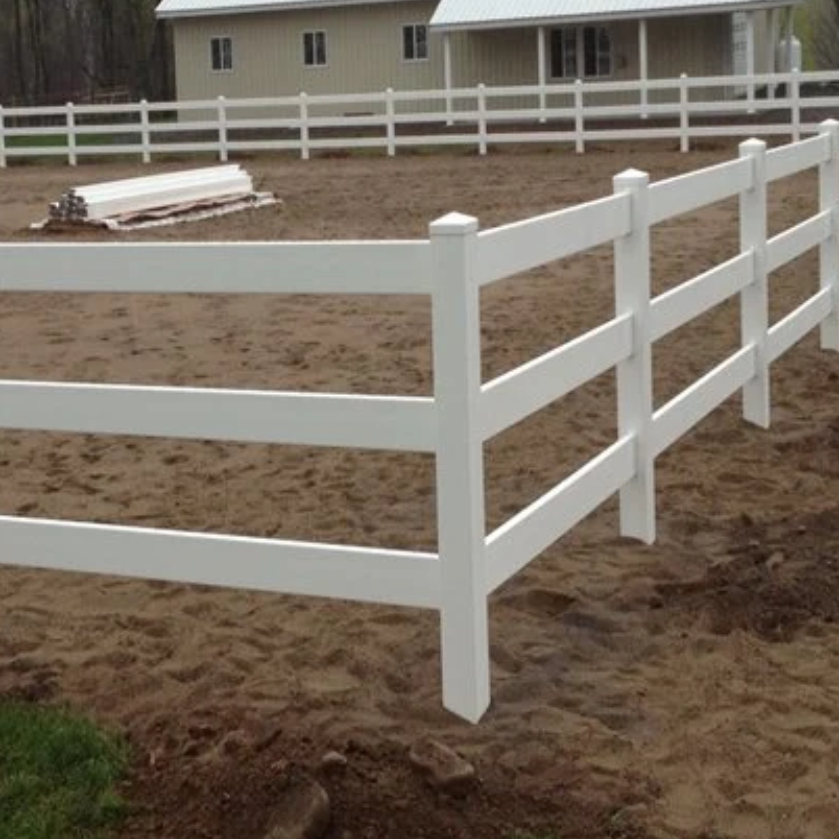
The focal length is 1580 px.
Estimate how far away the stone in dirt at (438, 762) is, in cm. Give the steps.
Edges: (410, 748), (474, 785)
Actual size ~ 17.0 cm
Size in pixels = sqrt((474 - 410)**2 + (785 - 748)**2) = 74 px
Distance = focal length * actual size / size in pixels = 1580 * 17.0 / 74 = 363.0 cm
